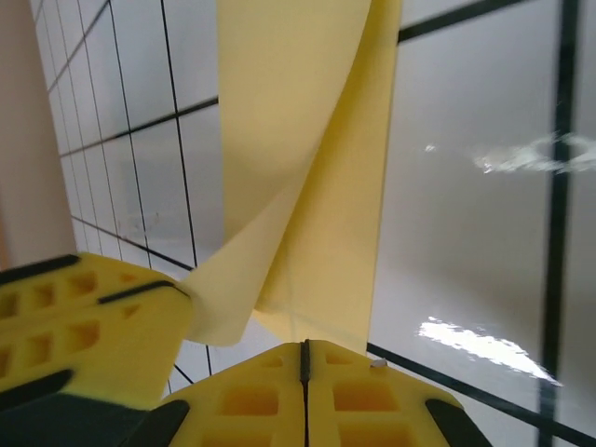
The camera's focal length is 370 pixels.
### Camera distance of the spot at pixel (31, 408)?
The camera is 9.4 cm from the spot at pixel (31, 408).

### Distance of the spot at pixel (45, 45) from the lens?
Its depth is about 53.0 cm.

### The spot at pixel (487, 162) — depth?
The camera is 9.0 cm from the spot at pixel (487, 162).

### I'm trying to figure out how much farther back the spot at pixel (198, 378) is than the spot at pixel (315, 204). Any idea?
Around 13.6 cm, I think.

